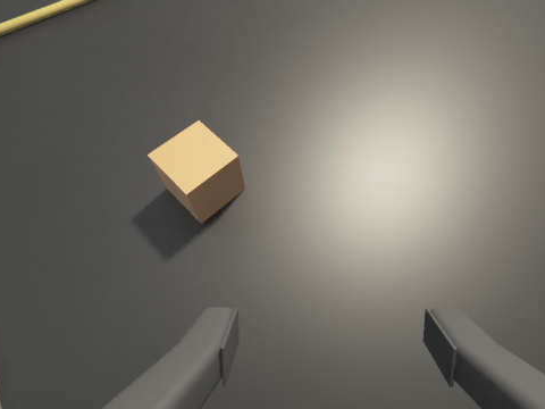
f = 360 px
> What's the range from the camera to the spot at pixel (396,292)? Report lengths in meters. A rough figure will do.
0.20 m
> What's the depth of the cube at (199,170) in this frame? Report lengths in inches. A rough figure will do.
8 in
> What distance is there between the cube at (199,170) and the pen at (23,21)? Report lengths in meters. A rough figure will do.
0.24 m
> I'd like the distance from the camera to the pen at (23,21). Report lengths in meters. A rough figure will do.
0.31 m
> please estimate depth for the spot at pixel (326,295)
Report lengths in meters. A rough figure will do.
0.20 m
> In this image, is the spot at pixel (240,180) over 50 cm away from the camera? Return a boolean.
False
